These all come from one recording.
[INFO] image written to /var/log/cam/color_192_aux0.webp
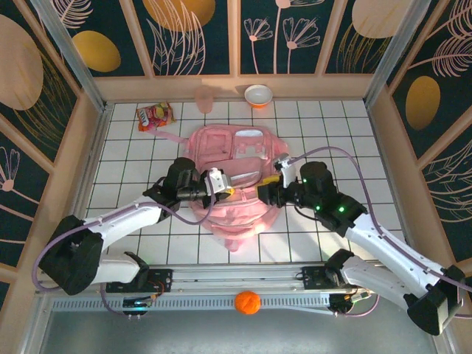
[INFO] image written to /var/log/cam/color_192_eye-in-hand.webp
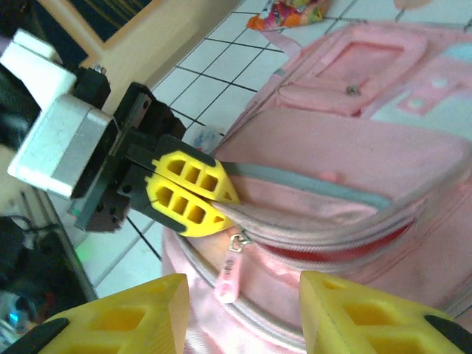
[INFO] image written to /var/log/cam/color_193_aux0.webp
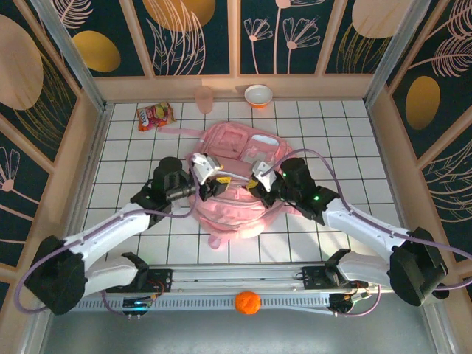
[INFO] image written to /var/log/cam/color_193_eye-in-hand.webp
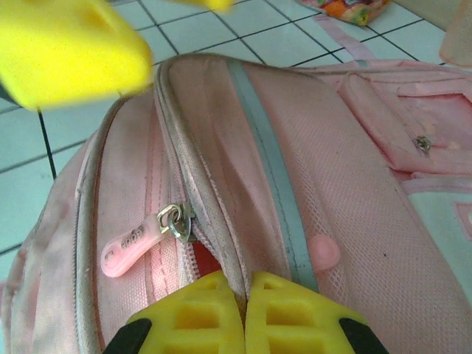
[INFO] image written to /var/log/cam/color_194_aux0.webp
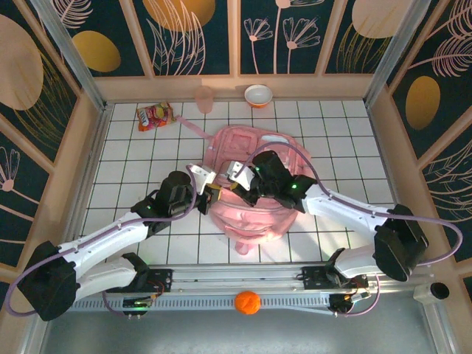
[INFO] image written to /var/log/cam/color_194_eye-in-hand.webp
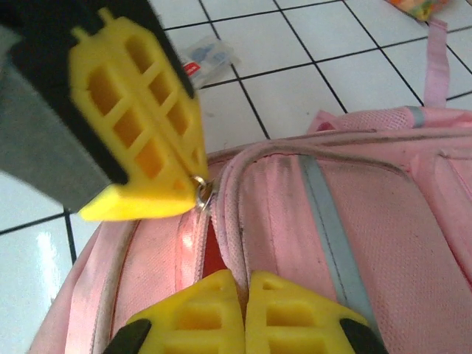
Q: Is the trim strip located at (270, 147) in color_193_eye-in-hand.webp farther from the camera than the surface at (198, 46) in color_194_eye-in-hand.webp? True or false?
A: False.
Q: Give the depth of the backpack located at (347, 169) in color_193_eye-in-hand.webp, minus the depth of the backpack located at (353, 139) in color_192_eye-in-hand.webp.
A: -6.4 cm.
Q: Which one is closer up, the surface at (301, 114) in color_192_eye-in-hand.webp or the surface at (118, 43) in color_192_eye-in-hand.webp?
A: The surface at (301, 114) in color_192_eye-in-hand.webp.
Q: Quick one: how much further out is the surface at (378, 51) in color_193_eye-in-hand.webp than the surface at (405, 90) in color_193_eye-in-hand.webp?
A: 16.6 cm.
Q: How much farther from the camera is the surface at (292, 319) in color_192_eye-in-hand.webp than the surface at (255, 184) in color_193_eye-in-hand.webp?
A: 2.9 cm.
